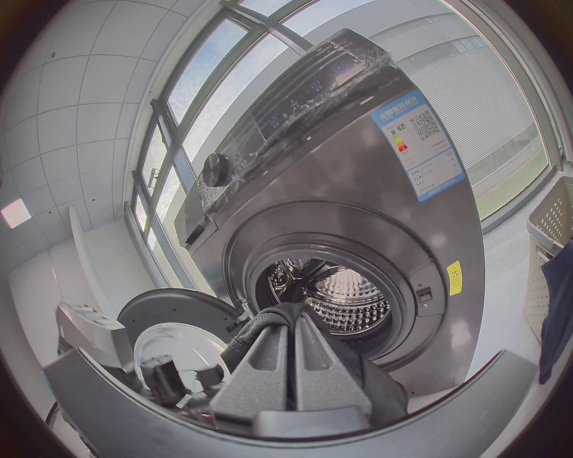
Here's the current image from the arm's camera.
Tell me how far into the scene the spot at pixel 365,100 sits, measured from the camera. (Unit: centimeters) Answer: Roughly 12.6 cm.
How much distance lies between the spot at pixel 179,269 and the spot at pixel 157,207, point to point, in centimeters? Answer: Roughly 111.1 cm.
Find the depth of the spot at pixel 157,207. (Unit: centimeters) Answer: Roughly 212.7 cm.
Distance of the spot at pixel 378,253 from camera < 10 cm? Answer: No.
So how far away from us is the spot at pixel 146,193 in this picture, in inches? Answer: Roughly 81.7 in.
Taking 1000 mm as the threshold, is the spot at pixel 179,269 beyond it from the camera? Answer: Yes.
